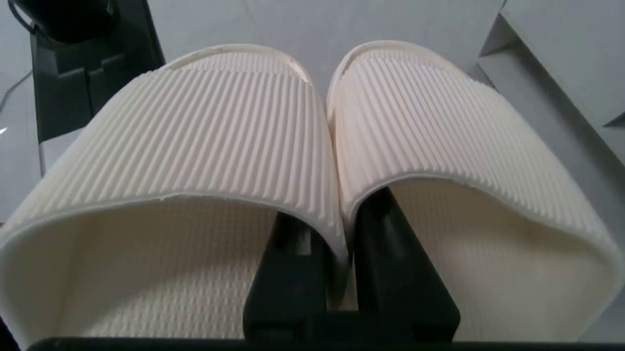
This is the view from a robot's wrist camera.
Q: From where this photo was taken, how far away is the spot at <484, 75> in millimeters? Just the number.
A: 717
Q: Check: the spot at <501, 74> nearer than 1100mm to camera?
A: yes
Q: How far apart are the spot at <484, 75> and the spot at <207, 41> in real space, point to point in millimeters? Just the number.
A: 733
